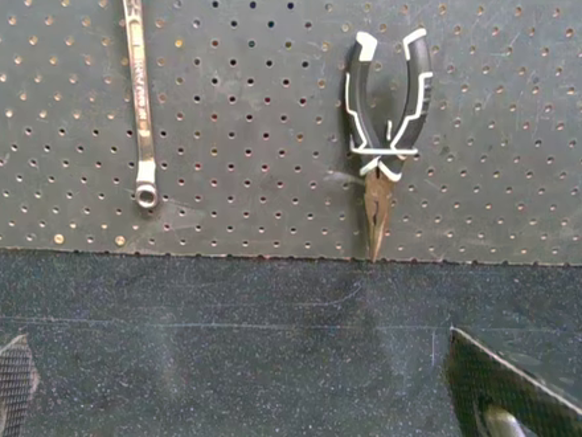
Does the chrome wrench at pixel column 146, row 180 lie on the left-hand or right-hand side of the gripper?
left

Is the pliers at pixel column 386, row 139 positioned to the left or right of the gripper in this frame?
right

please estimate depth for the pliers at pixel column 386, row 139
Use millimetres. Number only.
323

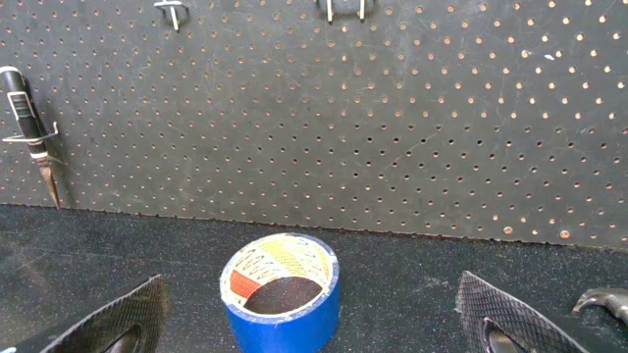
Does the metal peg hook at pixel column 173, row 15 lie on the left-hand or right-hand side of the gripper?
left

Is the tape roll at pixel column 280, row 285 positioned to the left or right of the gripper in this frame?
left

please estimate depth for the tape roll at pixel column 280, row 285
Use millimetres. Number only.
299

